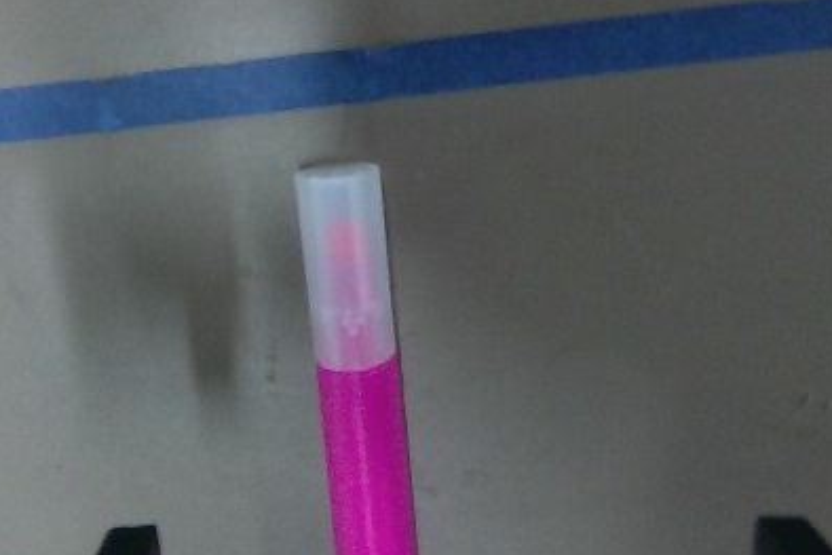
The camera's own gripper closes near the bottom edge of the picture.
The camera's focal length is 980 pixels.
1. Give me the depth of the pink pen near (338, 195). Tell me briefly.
About 177 mm.
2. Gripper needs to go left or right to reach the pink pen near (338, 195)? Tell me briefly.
Looks like left.
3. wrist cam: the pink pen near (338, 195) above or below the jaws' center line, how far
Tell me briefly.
Shift 55 mm up to line up.
